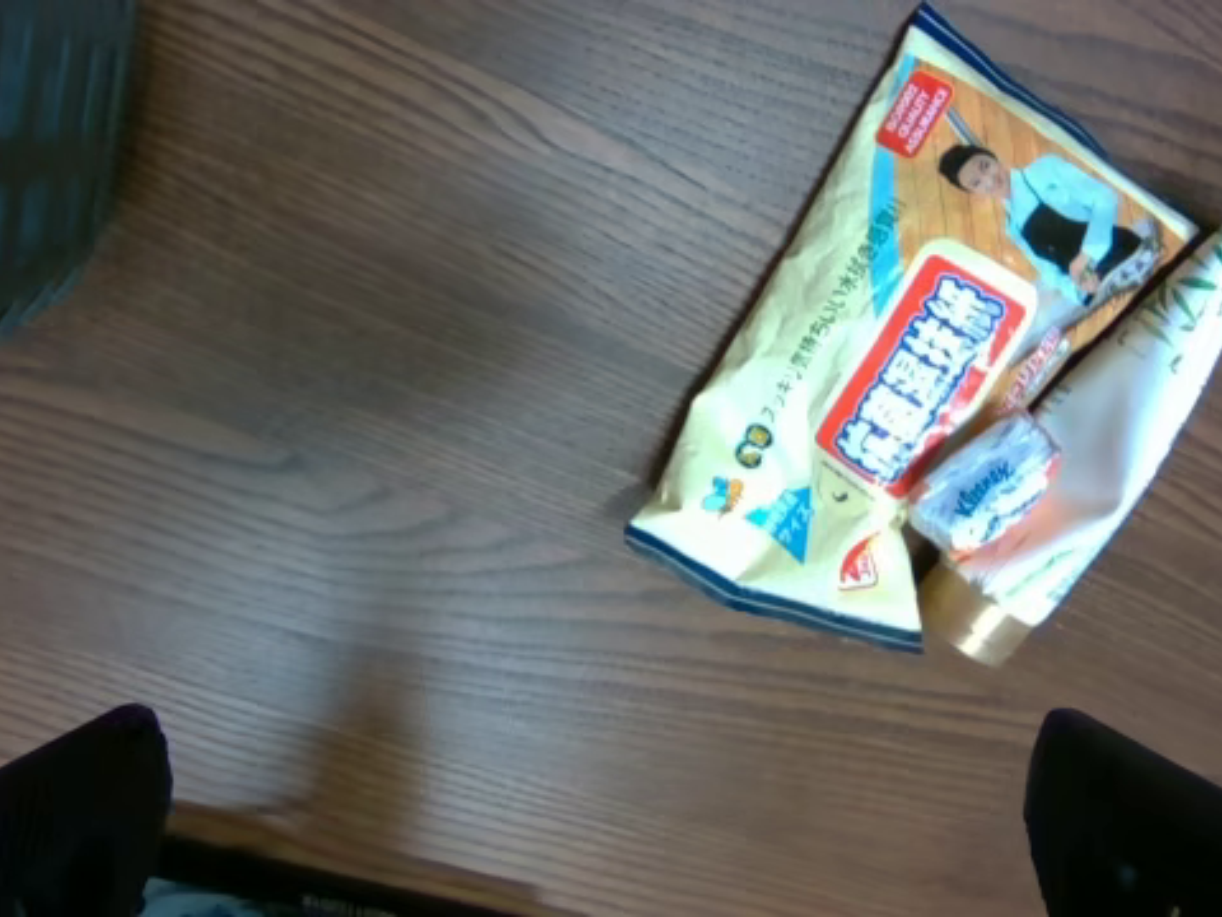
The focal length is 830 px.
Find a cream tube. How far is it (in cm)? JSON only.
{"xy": [1111, 411], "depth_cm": 33.2}
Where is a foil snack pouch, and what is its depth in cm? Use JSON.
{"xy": [981, 243], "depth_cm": 32.3}
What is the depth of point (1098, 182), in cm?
32.5
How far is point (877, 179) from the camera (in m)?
0.32
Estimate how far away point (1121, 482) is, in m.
0.33
